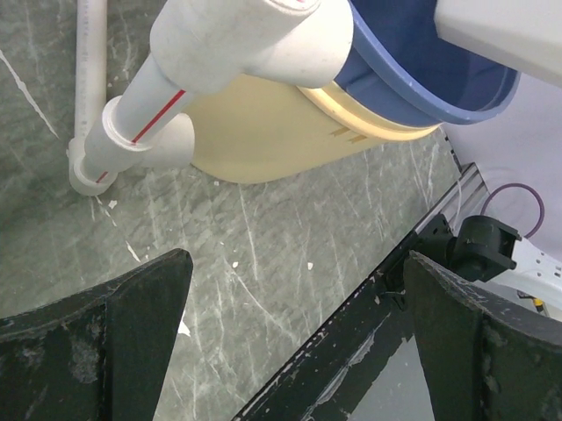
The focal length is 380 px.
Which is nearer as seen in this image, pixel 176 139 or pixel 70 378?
pixel 70 378

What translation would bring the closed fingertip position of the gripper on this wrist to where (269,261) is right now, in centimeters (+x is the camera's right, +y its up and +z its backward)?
(-1.9, -4.4, -31.3)

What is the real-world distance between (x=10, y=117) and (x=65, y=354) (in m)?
0.348

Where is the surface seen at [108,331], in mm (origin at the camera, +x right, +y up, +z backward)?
(-41, -29, -92)

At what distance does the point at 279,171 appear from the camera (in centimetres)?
37.8

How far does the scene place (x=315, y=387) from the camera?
1.524 feet

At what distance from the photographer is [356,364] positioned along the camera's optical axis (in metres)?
0.503

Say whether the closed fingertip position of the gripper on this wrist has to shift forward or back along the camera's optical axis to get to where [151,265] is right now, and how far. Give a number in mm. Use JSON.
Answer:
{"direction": "back", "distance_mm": 27}

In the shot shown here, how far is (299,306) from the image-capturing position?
18.71 inches

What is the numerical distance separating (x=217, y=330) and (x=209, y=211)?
0.424 feet

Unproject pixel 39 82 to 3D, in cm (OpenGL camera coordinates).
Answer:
(-21.9, 11.7, -36.2)

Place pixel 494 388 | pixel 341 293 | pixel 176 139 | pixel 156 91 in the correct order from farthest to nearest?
1. pixel 341 293
2. pixel 176 139
3. pixel 156 91
4. pixel 494 388

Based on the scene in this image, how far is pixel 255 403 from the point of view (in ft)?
1.381

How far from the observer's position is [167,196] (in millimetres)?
408

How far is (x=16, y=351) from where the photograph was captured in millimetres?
65

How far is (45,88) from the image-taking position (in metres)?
0.363

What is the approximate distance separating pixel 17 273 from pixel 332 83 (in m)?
0.300

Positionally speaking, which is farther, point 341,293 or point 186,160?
point 341,293

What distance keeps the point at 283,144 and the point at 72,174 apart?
0.588 ft

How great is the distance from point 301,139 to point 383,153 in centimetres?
35.9

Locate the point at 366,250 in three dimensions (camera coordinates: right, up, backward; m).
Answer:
(0.128, -0.059, -0.557)

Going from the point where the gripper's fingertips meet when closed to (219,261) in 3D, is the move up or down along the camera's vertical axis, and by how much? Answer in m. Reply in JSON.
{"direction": "down", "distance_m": 0.039}

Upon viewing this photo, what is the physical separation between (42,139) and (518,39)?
37.5cm

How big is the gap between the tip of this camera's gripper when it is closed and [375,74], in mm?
112

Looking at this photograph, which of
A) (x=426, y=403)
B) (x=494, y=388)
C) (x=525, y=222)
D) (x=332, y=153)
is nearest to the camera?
(x=494, y=388)

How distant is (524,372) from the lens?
0.202 ft
